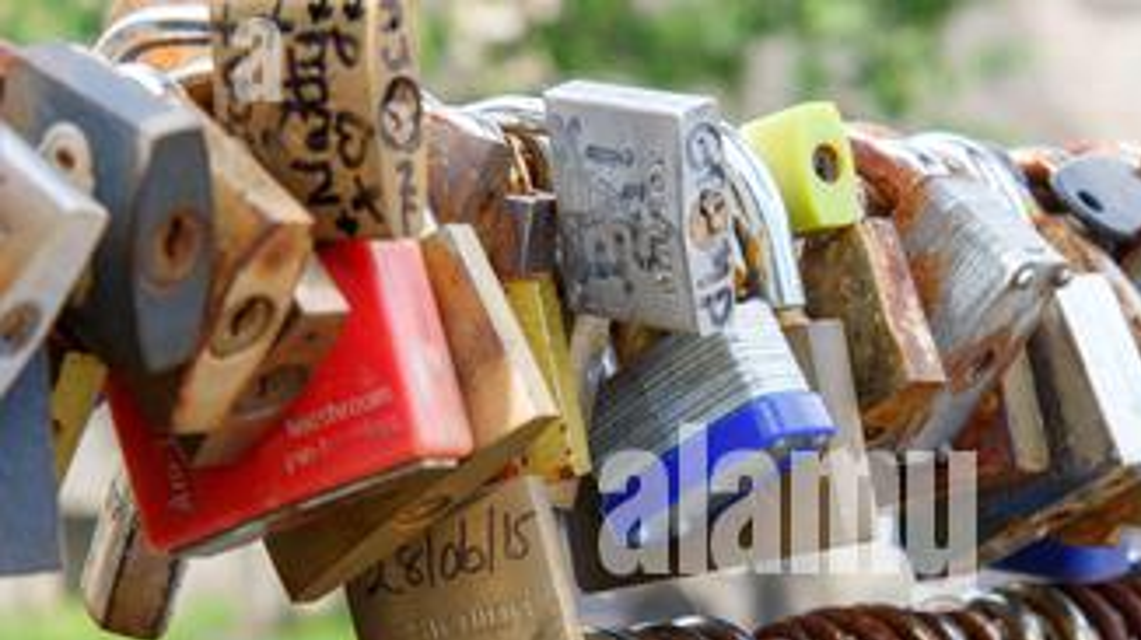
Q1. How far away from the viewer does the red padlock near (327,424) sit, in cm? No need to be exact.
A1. About 70 cm

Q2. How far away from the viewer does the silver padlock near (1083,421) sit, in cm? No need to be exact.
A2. About 86 cm

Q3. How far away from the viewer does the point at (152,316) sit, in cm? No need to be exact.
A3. About 67 cm

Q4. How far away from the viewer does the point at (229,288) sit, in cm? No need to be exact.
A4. About 67 cm

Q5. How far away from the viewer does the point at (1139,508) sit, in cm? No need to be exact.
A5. About 91 cm

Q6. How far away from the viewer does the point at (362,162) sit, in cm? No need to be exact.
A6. About 68 cm

